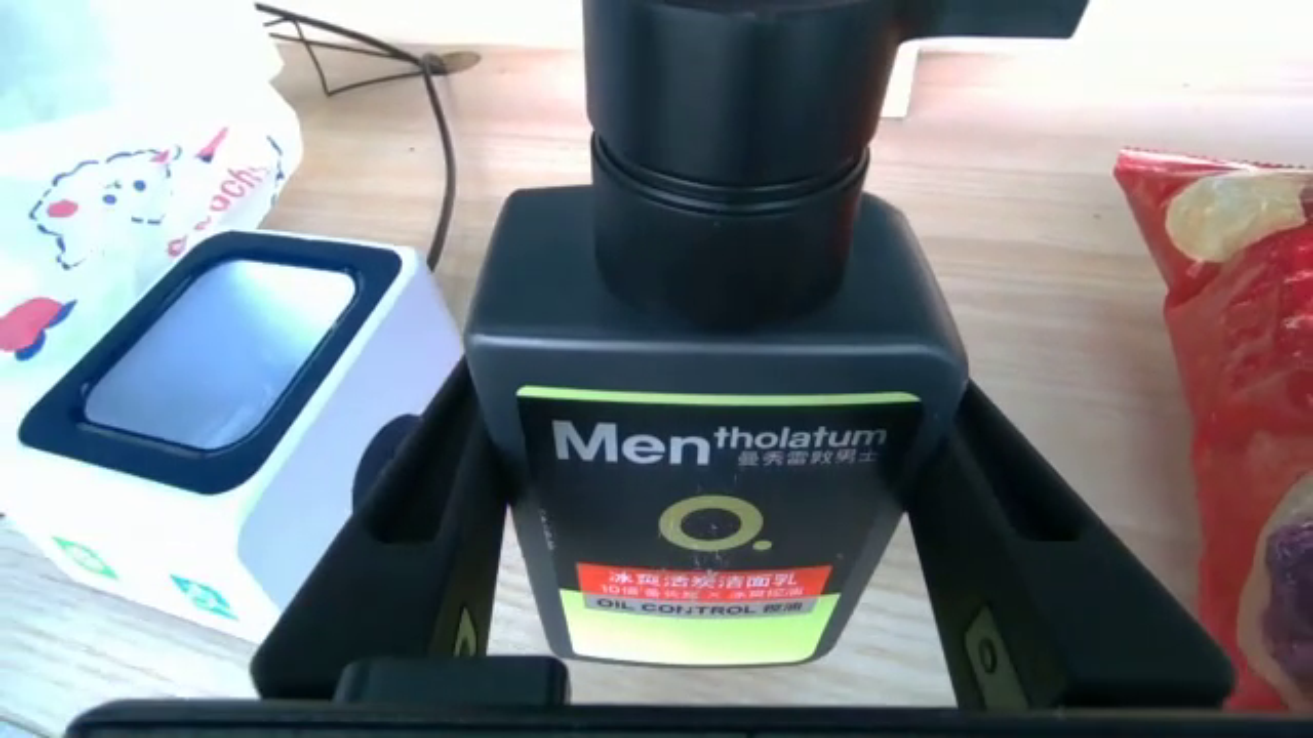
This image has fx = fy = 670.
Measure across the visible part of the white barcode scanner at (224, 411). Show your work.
Actual size ≈ 12.8 cm
Opposite edges: (101, 588), (344, 242)
Apparent size = sqrt((344 - 101)^2 + (588 - 242)^2) = 423 px
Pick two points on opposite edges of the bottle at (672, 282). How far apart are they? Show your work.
Actual size ≈ 6.8 cm
Opposite edges: (497, 228), (968, 373)
Apparent size = sqrt((968 - 497)^2 + (373 - 228)^2) = 493 px
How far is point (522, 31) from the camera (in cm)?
50.6
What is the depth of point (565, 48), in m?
0.503
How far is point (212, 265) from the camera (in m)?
0.223
